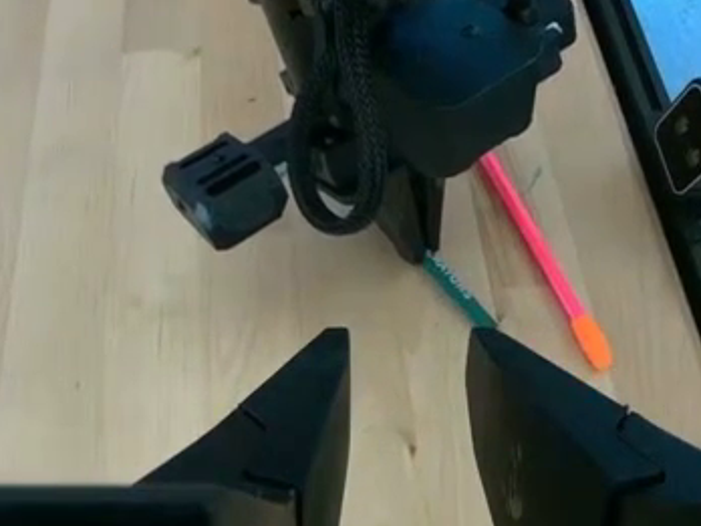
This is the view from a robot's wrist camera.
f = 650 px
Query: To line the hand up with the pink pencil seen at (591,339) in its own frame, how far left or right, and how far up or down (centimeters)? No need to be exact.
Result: Right by 10 cm, then down by 9 cm
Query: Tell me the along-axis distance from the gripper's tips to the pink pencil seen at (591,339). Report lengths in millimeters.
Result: Approx. 180 mm
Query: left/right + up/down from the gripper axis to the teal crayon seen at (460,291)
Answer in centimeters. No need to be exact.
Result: Right by 4 cm, then down by 7 cm
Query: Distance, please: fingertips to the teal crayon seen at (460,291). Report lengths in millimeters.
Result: Approx. 217 mm
